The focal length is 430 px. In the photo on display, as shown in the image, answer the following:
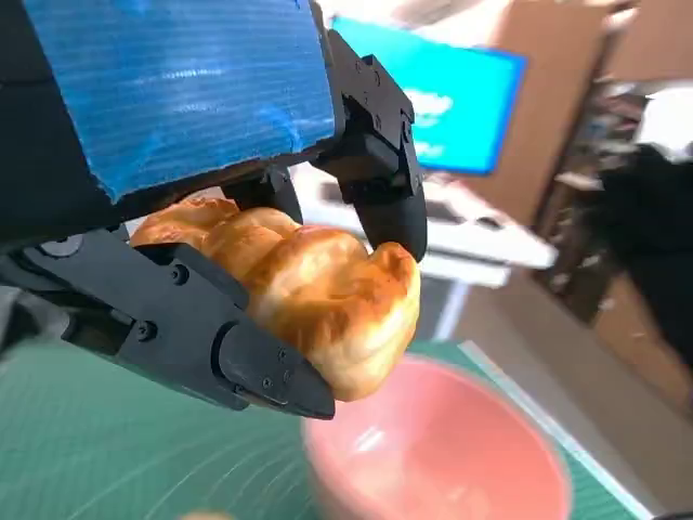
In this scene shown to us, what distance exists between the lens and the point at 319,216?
1.049m

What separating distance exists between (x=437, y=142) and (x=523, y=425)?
80.7 cm

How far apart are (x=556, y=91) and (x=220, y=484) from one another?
10.182 ft

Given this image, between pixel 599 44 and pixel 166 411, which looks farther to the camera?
pixel 599 44

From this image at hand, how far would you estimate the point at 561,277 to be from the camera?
9.186 ft

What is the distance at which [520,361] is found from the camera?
2087 mm

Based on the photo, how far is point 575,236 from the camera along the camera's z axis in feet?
8.959

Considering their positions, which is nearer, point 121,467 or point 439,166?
point 121,467

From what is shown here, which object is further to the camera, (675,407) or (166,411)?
(675,407)

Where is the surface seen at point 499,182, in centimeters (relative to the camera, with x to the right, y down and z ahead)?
(106.7, -55.4, 292.5)

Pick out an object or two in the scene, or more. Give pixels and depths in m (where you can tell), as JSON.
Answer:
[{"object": "bowl", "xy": [444, 456], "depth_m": 0.382}, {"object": "bread", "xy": [315, 286]}]

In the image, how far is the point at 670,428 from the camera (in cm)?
185.1

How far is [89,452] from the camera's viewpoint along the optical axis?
33.2cm

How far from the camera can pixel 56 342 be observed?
43.8cm

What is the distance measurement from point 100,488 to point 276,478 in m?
0.131

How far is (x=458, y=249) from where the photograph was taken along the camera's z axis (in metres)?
1.122

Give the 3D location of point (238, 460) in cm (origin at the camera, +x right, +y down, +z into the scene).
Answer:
(-9.1, 16.9, 36.0)

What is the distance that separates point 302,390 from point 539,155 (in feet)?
10.397
